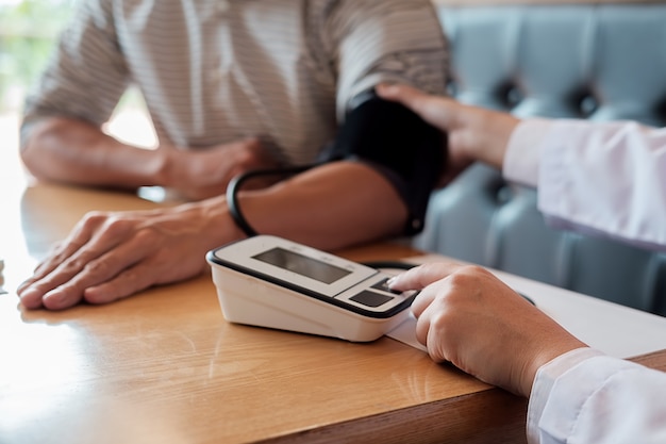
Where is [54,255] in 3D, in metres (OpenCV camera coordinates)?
(-0.26, 0.03, 0.73)

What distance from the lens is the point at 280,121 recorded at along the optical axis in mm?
1140

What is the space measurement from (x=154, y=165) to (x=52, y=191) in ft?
0.54

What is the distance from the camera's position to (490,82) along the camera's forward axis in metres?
1.28

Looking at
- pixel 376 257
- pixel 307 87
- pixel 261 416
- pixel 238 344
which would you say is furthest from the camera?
pixel 307 87

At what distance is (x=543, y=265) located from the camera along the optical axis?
1.20 meters

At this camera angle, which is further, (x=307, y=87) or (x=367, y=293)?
(x=307, y=87)

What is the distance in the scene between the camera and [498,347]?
0.52 metres

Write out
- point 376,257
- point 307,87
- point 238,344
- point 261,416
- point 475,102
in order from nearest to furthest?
1. point 261,416
2. point 238,344
3. point 376,257
4. point 307,87
5. point 475,102

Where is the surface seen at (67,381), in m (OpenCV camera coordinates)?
(-0.17, 0.10, 0.51)

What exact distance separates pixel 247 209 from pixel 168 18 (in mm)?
476

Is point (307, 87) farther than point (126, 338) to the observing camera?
Yes

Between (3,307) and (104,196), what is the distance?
1.62 ft

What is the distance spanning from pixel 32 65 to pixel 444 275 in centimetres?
269

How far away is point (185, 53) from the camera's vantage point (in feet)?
3.93

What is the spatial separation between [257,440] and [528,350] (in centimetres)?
19

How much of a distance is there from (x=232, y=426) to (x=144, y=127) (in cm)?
272

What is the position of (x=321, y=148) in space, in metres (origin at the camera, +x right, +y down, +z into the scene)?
(-0.02, -0.11, 1.17)

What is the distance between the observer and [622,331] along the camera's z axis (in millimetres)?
636

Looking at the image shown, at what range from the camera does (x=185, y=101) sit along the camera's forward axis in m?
1.21

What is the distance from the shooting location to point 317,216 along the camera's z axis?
0.88 metres

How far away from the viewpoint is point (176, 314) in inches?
26.0

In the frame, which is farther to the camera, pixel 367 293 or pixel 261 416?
pixel 367 293
